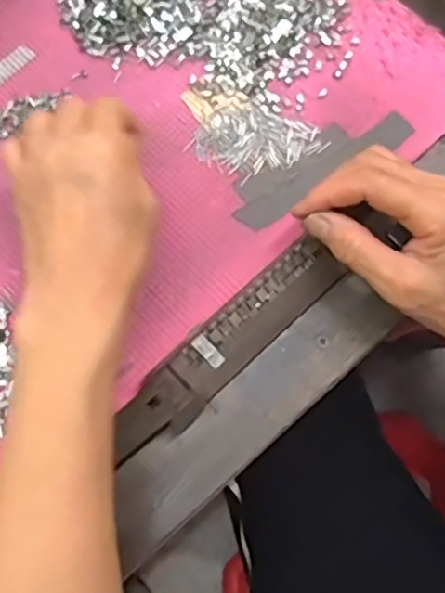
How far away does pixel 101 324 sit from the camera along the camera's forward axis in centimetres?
28.4

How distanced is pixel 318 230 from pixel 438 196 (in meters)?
0.061

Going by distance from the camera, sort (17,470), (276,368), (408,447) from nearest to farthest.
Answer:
(17,470)
(276,368)
(408,447)

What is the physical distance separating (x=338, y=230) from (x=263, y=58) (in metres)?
0.140

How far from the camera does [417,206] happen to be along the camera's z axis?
1.025 ft

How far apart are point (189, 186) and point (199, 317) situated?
3.19 inches

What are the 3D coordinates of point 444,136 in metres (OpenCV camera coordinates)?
(0.138, -0.101, 0.400)

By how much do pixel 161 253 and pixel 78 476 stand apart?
0.470 ft

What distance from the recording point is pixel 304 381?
0.373 metres

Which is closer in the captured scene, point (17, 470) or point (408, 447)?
point (17, 470)

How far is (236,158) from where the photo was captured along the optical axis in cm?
38.7

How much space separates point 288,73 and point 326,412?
0.246 metres

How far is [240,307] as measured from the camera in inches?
14.00

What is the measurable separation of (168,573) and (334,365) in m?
0.755

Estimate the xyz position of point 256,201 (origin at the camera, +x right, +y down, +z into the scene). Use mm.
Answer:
(20, -58, 382)

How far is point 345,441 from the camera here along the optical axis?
48.5 centimetres

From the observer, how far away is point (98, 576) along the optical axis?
0.911ft

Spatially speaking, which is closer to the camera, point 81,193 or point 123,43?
point 81,193

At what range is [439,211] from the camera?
0.311 meters

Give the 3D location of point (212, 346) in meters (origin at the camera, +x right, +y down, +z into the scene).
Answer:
(-0.006, 0.026, 0.352)

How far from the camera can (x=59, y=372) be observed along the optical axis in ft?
0.916

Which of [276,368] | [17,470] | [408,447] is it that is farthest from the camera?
[408,447]

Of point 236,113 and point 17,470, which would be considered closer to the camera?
point 17,470
